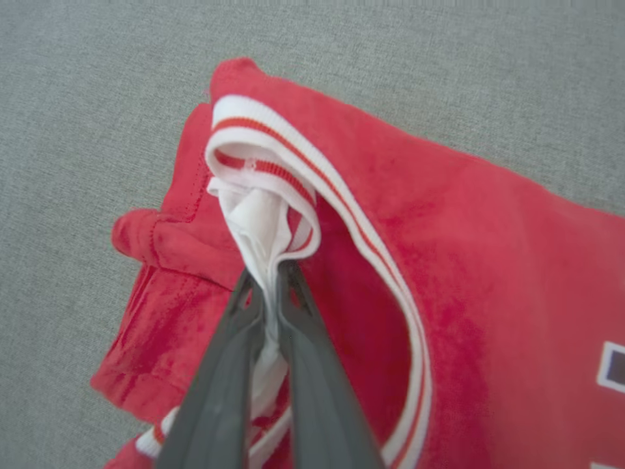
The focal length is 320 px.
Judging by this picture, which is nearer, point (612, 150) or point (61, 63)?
point (612, 150)

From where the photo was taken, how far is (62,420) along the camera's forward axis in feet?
0.459

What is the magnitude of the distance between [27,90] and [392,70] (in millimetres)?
224

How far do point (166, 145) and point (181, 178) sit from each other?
0.030 metres

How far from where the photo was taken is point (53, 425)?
0.459ft

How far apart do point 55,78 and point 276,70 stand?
14.3 centimetres

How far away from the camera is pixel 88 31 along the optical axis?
20.2 centimetres

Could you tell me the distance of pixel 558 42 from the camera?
0.586ft

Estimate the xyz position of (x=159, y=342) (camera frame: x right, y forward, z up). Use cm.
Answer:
(-6.8, 13.2, -4.8)

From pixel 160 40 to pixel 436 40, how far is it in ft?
0.525

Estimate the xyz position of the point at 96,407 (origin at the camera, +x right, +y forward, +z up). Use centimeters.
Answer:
(-10.5, 13.9, -8.4)

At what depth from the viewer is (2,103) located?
7.44 inches

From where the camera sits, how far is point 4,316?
15.2cm

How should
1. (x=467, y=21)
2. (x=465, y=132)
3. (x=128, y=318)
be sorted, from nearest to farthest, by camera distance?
(x=128, y=318) < (x=465, y=132) < (x=467, y=21)

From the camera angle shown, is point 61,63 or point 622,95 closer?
point 622,95

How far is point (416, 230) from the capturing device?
0.137 meters

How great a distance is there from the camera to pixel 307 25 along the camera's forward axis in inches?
7.50

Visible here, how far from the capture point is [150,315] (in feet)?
0.435

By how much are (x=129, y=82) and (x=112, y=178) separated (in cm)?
6.2

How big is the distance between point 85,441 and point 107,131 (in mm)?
165

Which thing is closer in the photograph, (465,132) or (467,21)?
(465,132)

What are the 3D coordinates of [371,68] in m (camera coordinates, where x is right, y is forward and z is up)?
(0.030, 0.176, 0.087)

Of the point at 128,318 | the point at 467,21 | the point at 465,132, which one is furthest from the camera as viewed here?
the point at 467,21
